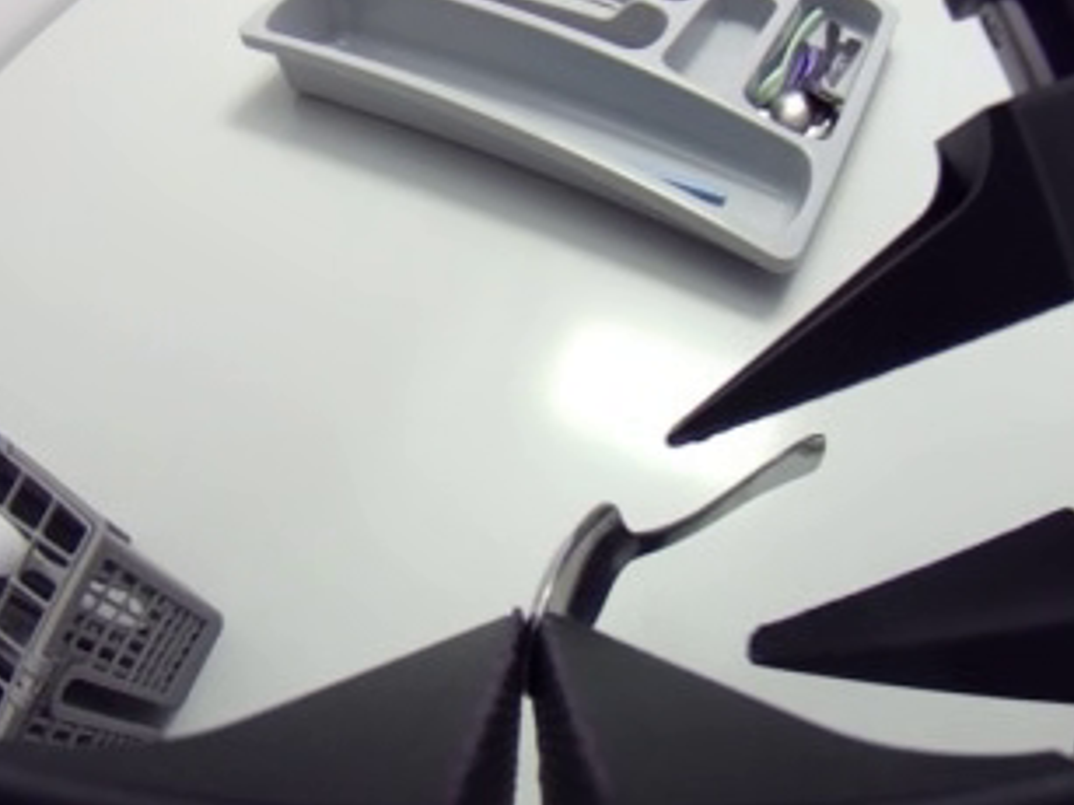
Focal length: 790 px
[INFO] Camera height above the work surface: 13.0 in
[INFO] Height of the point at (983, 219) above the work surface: 9.9 in
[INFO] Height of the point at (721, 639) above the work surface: 0.0 in
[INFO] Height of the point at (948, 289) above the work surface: 9.6 in
